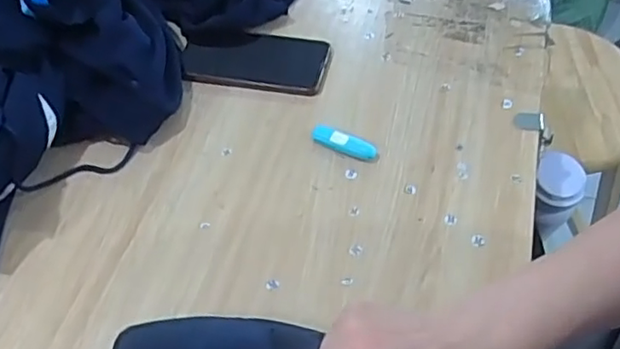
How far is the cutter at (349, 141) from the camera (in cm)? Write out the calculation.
Edges: (312, 131), (378, 156)
Real span parallel to the image plane ≈ 7.2 cm
Span in pixels = √((378 - 312)² + (156 - 131)²) = 71 px
Focal length ≈ 610 px
Distance from the camera = focal length · real span / span in pixels = 610 · 7.2 / 71 = 61.9 cm
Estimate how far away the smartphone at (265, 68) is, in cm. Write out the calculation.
Edges: (183, 51), (327, 70)
Real span parallel to the image plane ≈ 16.6 cm
Span in pixels = √((327 - 183)² + (70 - 51)²) = 145 px
Distance from the camera = focal length · real span / span in pixels = 610 · 16.6 / 145 = 69.8 cm
